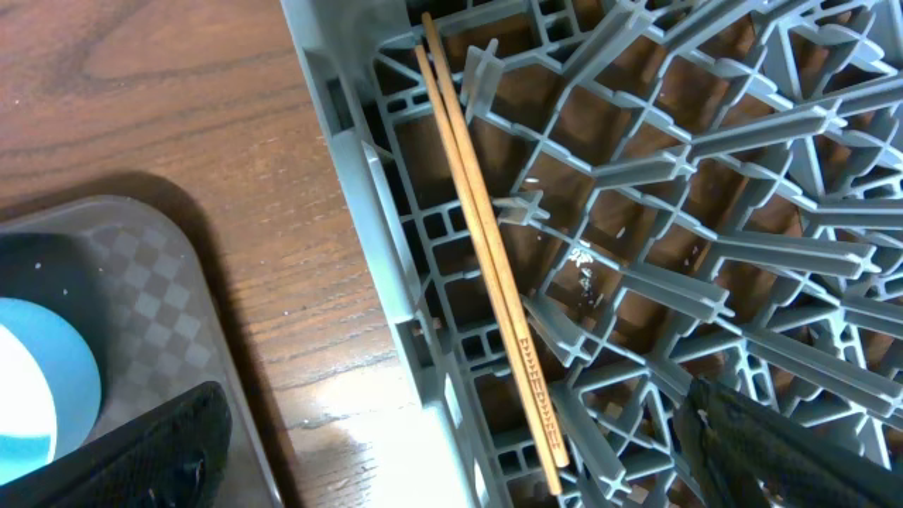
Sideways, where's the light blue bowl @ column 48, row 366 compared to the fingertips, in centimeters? left: 19.4 centimeters
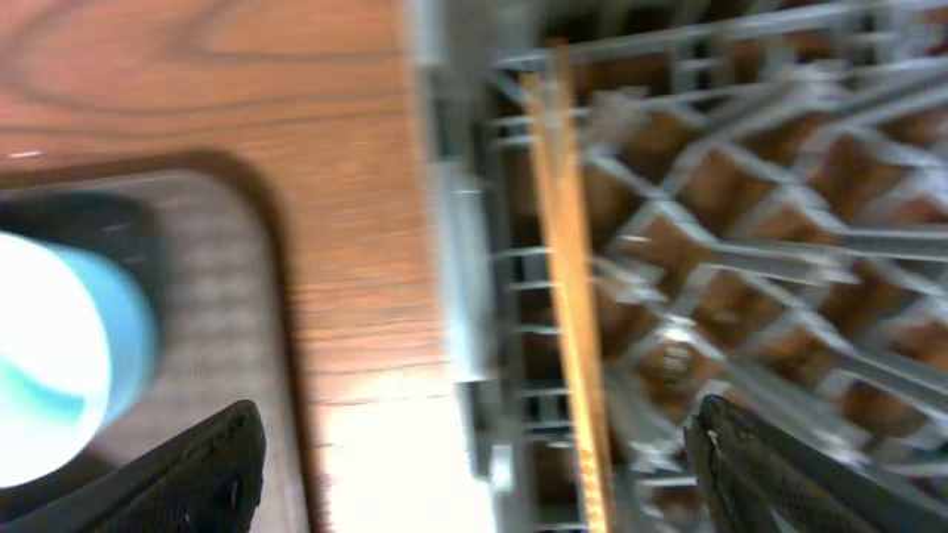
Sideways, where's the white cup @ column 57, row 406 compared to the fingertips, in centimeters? left: 23.1 centimeters
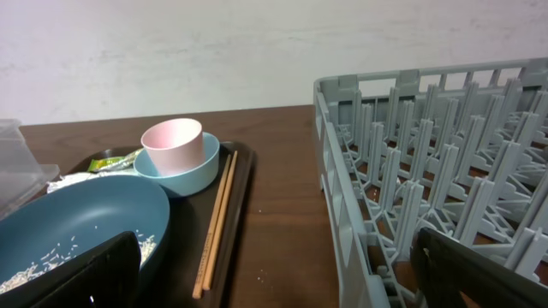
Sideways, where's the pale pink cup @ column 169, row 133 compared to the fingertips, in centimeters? left: 14.1 centimeters
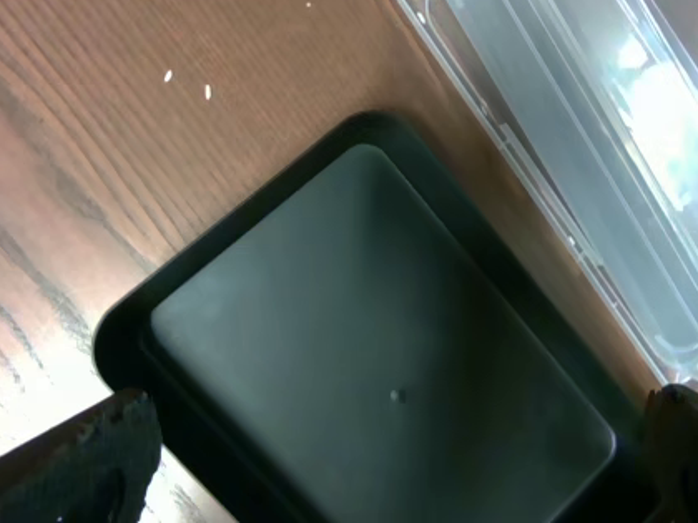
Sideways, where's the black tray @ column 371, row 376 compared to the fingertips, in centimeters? left: 1.5 centimeters
